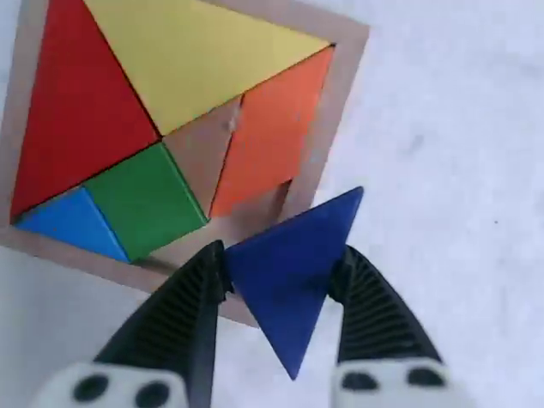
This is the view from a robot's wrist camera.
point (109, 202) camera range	16 centimetres
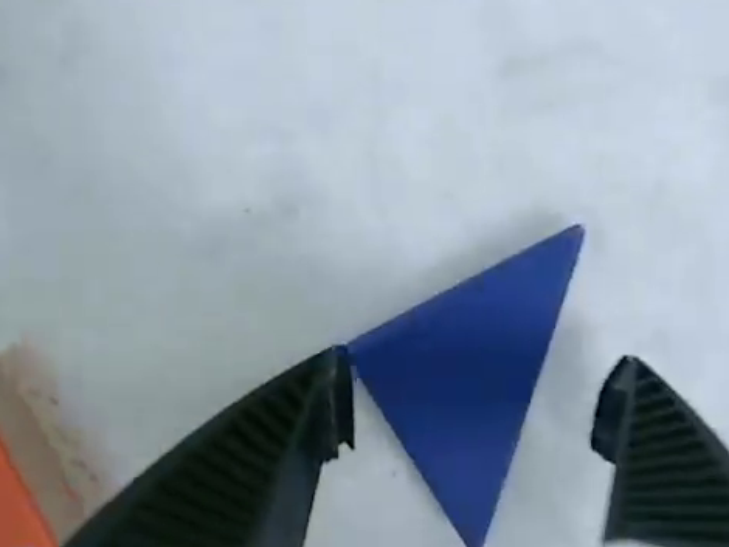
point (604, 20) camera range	12 centimetres
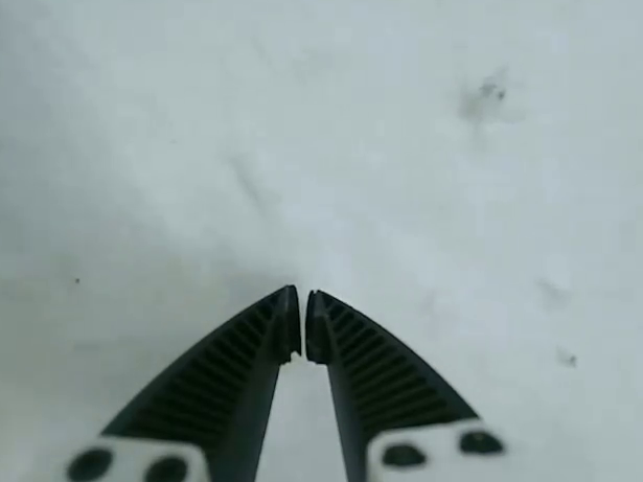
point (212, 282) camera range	13 centimetres
